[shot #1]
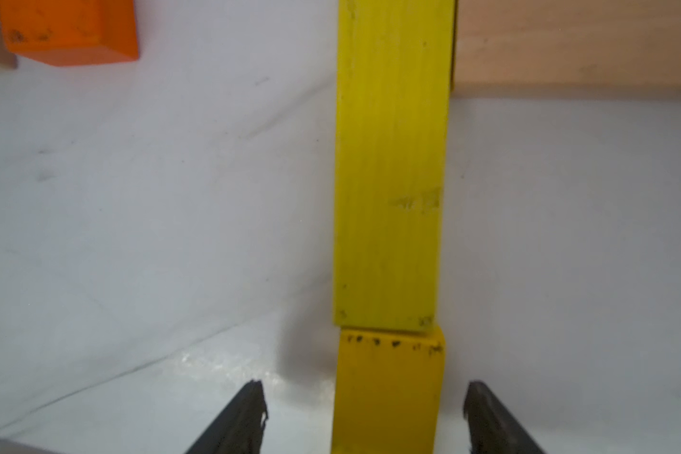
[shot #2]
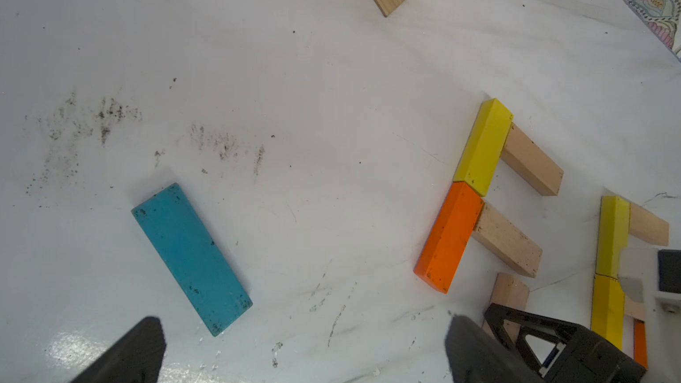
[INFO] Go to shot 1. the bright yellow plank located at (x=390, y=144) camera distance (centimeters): 8.1
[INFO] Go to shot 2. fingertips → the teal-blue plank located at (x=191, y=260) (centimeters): 11.4
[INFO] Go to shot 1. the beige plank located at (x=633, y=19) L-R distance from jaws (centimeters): 6.3 right
